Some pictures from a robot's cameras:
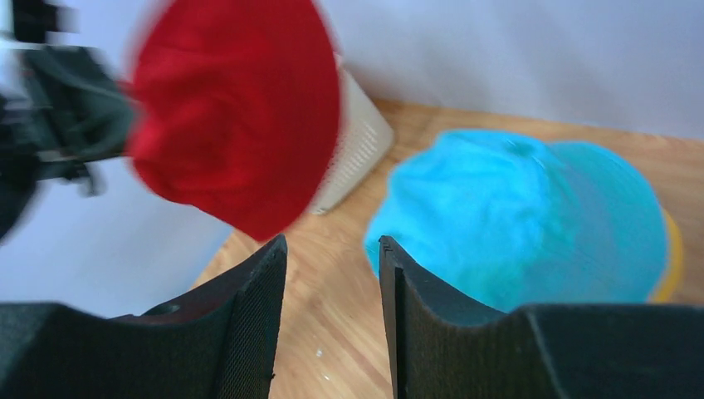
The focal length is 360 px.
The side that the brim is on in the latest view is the right.
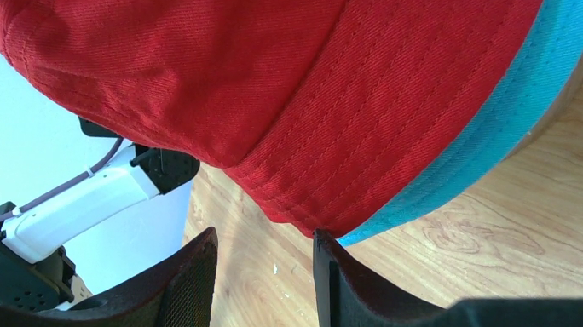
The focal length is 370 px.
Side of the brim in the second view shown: right.
